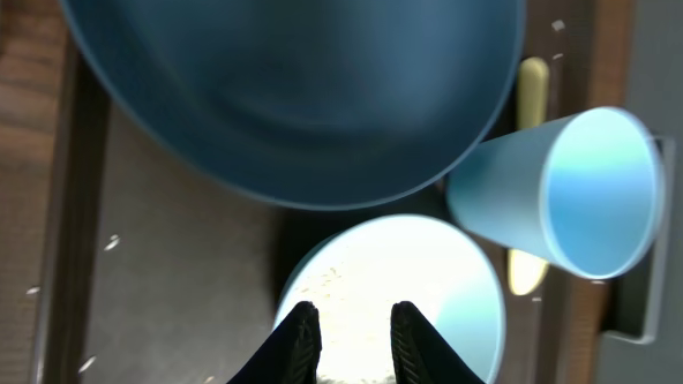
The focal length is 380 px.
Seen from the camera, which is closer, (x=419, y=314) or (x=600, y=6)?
(x=419, y=314)

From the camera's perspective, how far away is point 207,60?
183 millimetres

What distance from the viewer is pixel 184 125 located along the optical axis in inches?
6.10

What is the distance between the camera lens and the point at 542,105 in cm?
25.1

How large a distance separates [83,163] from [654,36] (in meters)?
0.39

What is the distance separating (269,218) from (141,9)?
11.1 cm

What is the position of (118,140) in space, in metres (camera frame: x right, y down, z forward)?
(-0.103, -0.024, 0.174)

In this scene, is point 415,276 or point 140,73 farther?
point 415,276

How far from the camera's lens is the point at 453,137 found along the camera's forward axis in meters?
0.19

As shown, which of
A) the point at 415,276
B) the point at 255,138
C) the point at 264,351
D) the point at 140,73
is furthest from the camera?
the point at 415,276

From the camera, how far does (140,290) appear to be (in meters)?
0.18

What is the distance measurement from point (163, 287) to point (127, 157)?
2.53 inches

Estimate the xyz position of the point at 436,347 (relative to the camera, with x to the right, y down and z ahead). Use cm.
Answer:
(1.7, 2.8, 6.8)

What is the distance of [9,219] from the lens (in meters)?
0.16

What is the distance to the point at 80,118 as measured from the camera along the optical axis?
16.7cm

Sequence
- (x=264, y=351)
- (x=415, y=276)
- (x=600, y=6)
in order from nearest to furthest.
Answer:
1. (x=264, y=351)
2. (x=415, y=276)
3. (x=600, y=6)

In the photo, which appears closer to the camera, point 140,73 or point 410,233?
point 140,73

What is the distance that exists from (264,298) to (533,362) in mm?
199

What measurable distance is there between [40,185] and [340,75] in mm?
151

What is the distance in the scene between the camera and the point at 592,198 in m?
0.19

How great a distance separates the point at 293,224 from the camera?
20.4cm

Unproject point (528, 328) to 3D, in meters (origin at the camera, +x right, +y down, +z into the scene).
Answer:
(0.133, 0.096, 0.261)

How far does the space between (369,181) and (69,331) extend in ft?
0.49
